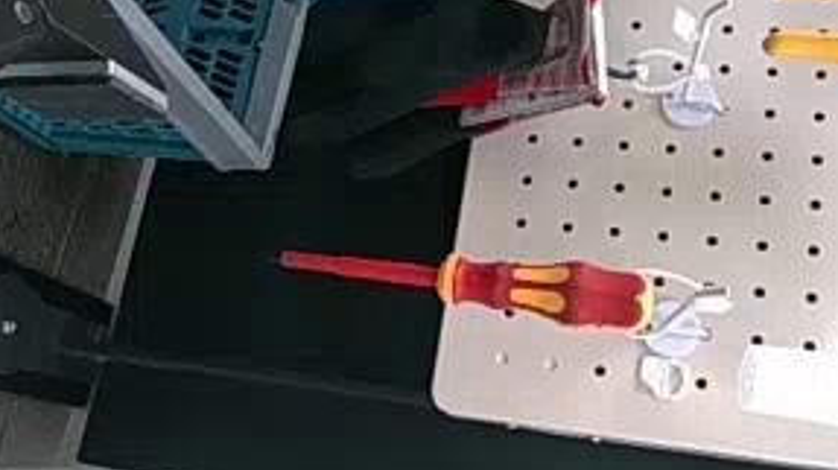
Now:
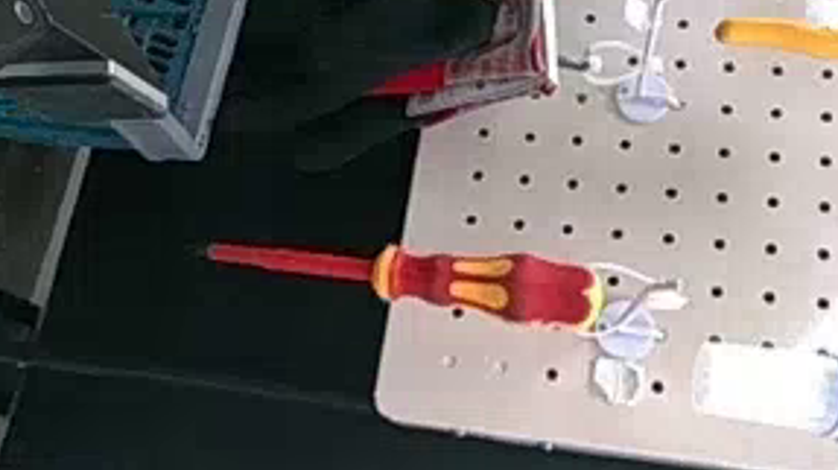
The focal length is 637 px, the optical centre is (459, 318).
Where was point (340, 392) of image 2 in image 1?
[398, 387]
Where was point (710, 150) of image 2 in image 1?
[754, 153]
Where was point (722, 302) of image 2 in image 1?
[765, 302]
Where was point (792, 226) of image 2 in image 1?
[835, 228]
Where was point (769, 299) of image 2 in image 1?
[811, 299]
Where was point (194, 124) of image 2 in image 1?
[260, 135]
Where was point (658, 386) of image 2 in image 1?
[702, 383]
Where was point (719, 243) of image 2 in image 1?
[762, 245]
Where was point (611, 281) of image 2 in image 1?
[658, 282]
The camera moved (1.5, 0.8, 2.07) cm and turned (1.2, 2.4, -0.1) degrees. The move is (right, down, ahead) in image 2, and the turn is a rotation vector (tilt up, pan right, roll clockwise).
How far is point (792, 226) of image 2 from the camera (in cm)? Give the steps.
In image 1: (835, 228)
Lens distortion: small
Without the rotation = (835, 228) rotated by (-1.2, -2.4, 0.1) degrees = (799, 244)
Disparity in y = 244 - 226 = 18 px
Pixels from centre = 244 - 318 = -74 px
Depth = (focal length * move down - pixels from centre * move ahead) / disparity = (637 * 0.8 - (-74) * 2.07) / 18 = (509.6 - (-153.18)) / 18 = 662.78 / 18 = 36.8 cm
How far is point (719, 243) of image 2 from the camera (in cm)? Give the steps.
In image 1: (762, 245)
Lens distortion: small
Without the rotation = (762, 245) rotated by (-1.2, -2.4, 0.1) degrees = (729, 260)
Disparity in y = 260 - 243 = 17 px
Pixels from centre = 260 - 318 = -58 px
Depth = (focal length * move down - pixels from centre * move ahead) / disparity = (637 * 0.8 - (-58) * 2.07) / 17 = (509.6 - (-120.06)) / 17 = 629.66 / 17 = 37.0 cm
